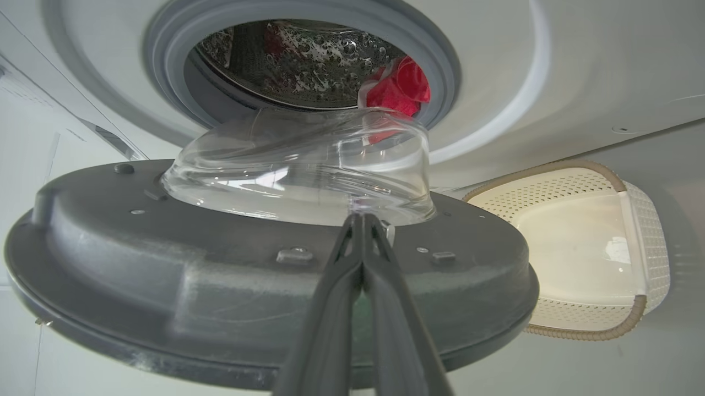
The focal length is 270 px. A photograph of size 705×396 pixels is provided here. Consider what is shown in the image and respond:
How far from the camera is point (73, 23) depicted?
19.6 centimetres

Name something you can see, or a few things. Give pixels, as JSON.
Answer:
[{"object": "white washing machine", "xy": [524, 83]}, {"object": "clothes", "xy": [400, 88]}, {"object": "perforated steel drum", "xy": [297, 65]}]

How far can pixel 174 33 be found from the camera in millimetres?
200
